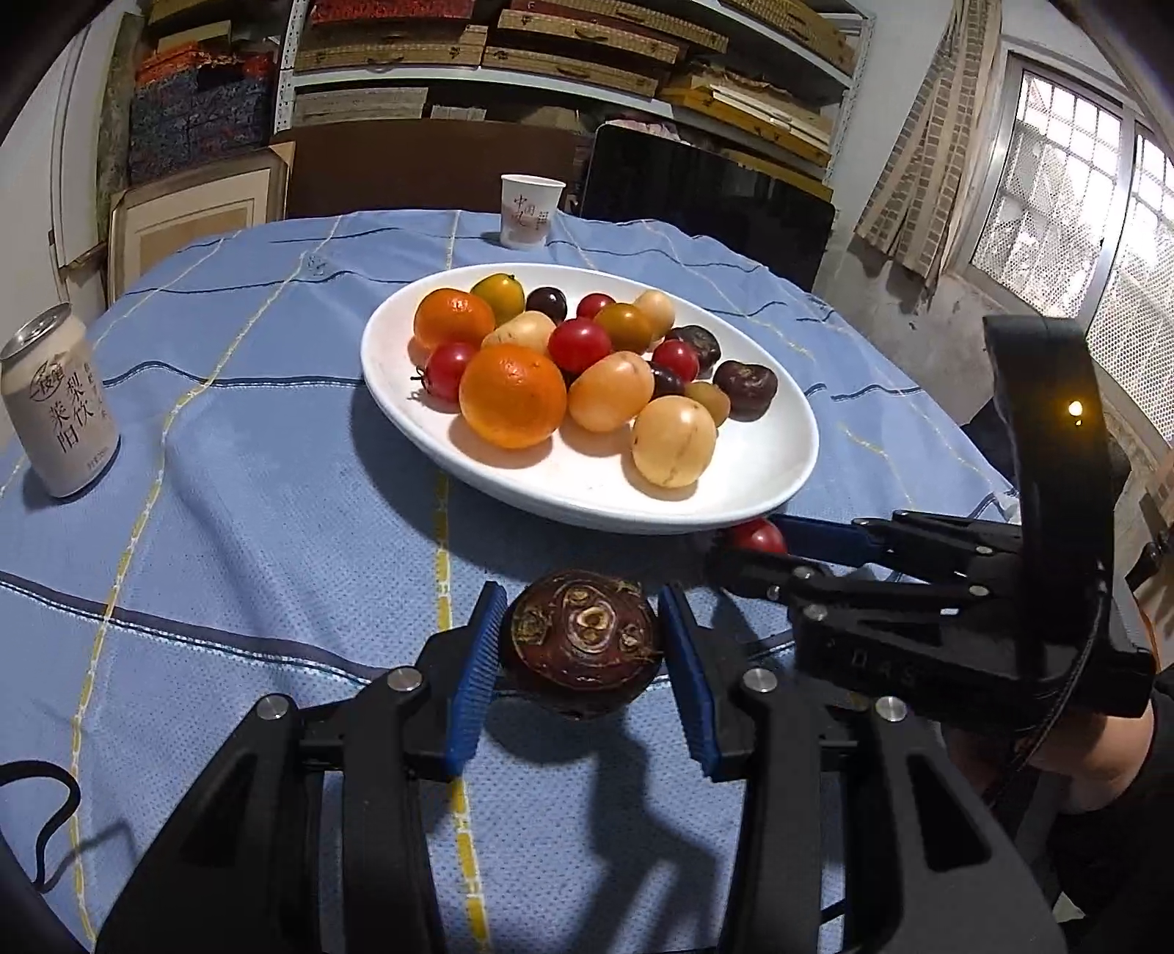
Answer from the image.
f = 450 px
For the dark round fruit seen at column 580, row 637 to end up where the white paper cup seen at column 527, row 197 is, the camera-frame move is 6 cm to the left, 34 cm up and 30 cm forward.
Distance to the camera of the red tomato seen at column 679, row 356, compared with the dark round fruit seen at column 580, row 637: farther.
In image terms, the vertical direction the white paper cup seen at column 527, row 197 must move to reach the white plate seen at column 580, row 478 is down.
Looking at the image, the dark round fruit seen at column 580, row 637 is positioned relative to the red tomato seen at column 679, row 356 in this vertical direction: down.
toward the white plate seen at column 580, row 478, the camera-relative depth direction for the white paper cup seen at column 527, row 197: closer
